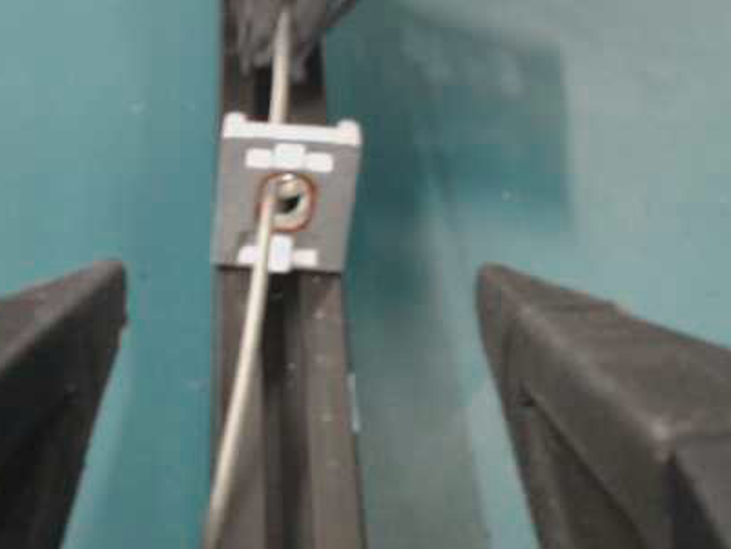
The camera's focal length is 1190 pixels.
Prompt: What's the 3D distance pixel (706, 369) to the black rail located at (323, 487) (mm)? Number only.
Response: 72

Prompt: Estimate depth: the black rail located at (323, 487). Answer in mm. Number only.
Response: 157

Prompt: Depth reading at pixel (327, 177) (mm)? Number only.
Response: 169

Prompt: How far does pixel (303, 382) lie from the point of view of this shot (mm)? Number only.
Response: 170

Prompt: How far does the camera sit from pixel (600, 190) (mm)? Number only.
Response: 264

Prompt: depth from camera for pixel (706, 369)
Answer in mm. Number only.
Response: 96

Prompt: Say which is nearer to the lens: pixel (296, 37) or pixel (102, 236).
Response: pixel (296, 37)

